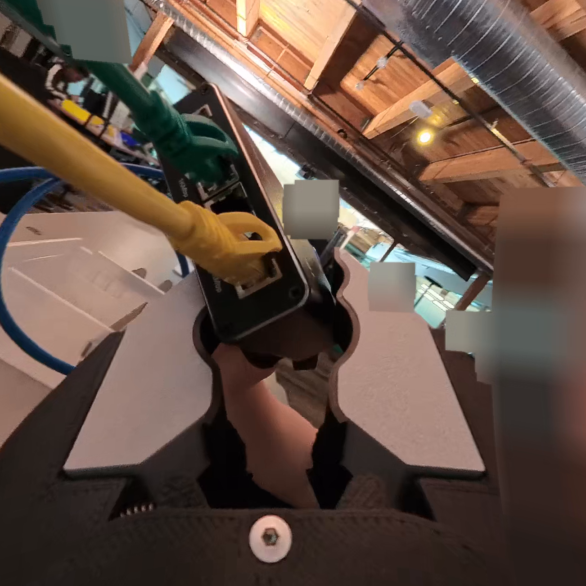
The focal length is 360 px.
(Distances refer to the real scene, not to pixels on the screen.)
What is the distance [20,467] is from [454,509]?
73 mm

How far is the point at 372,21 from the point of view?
296.9 cm

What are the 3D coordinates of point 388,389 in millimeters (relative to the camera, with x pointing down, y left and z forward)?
(21, -20, 78)

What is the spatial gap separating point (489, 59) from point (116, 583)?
290.9 cm

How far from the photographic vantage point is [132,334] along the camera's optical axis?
0.300 ft

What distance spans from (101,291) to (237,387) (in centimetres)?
37.7

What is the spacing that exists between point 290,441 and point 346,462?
35.6 cm

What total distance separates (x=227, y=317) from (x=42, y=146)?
0.186ft

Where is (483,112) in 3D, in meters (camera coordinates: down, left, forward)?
(-2.029, -2.124, 4.116)

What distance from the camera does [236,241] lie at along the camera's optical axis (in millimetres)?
83

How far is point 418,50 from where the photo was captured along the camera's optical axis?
253.2 centimetres

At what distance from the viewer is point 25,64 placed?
91.2 cm

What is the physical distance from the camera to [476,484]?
6.2cm

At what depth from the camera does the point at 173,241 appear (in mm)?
71

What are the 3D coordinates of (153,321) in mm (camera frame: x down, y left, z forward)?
(8, 37, 95)

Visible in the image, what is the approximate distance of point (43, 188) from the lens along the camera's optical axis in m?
0.16

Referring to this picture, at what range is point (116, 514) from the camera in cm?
5.7
